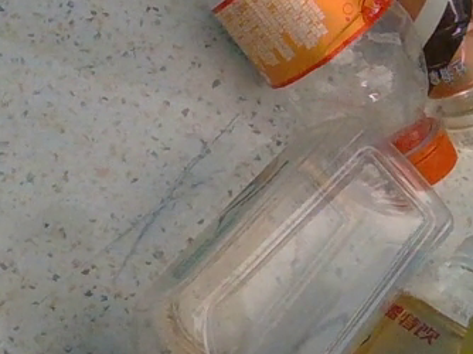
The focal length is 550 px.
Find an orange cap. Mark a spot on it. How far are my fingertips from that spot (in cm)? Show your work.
Where the fingertips would meet: at (188, 337), depth ~ 9.3 cm
Orange cap: at (425, 142), depth ~ 22.1 cm
Forward = object depth - fingertip depth = 22.1 - 9.3 = 12.8 cm
Right of the fingertips ~ 9.7 cm
Down from the fingertips ~ -3.1 cm
Total distance = sqrt(forward**2 + right**2 + down**2) = sqrt(12.8**2 + 9.7**2 + (-3.1)**2) = 16.4 cm
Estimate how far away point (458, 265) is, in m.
0.212
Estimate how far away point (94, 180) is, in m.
0.220
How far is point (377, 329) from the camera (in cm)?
18.7
